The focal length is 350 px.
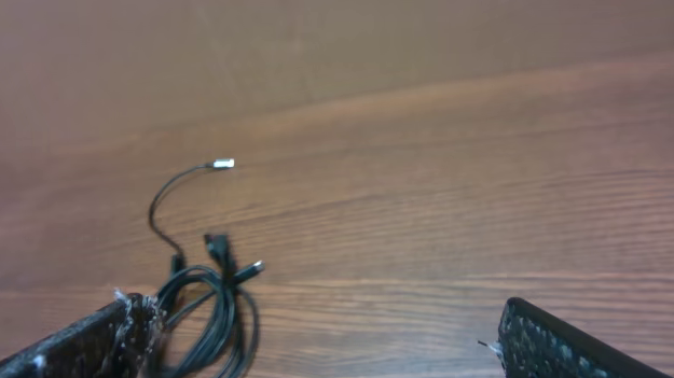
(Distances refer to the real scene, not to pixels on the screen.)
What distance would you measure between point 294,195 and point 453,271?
0.725ft

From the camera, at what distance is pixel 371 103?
1.929ft

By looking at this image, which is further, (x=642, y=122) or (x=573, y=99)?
(x=573, y=99)

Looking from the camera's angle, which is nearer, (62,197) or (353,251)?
(353,251)

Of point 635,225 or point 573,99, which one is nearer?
point 635,225

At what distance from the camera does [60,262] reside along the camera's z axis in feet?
1.533

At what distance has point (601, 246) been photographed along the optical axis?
0.313 metres

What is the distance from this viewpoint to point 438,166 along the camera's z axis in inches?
17.23

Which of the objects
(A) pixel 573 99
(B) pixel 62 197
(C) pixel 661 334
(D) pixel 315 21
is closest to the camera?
(C) pixel 661 334

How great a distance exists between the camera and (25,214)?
0.581 metres

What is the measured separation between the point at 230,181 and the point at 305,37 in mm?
263

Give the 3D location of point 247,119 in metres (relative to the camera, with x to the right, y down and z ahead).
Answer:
(-0.168, -0.132, 0.652)

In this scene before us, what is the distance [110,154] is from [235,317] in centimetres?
52.8

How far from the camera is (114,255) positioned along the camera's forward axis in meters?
0.451

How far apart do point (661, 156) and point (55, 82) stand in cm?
96.1

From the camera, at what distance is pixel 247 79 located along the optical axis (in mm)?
624

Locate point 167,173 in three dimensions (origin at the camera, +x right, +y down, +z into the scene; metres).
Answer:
(-0.280, -0.025, 0.572)

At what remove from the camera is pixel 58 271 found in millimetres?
453

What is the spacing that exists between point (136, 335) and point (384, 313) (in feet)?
0.845

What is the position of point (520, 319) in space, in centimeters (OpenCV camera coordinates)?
(4.5, 3.2, 8.7)

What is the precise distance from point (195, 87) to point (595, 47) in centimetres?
66.8

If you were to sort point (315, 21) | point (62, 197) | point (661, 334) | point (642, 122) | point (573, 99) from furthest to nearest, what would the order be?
point (62, 197) → point (315, 21) → point (573, 99) → point (642, 122) → point (661, 334)

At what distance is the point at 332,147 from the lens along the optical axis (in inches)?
20.45
